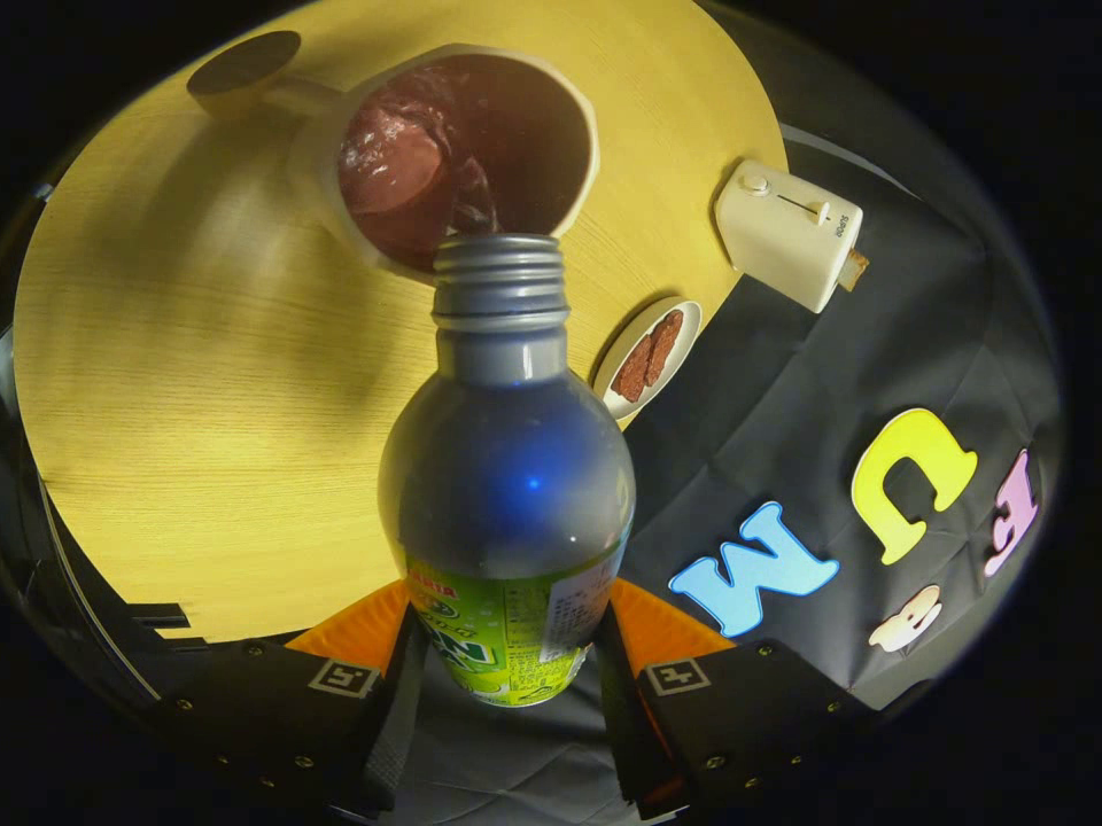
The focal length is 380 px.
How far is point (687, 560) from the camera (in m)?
0.714
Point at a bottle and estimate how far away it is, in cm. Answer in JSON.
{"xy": [509, 466], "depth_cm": 7.1}
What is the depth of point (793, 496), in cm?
59.5
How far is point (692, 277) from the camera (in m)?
0.440
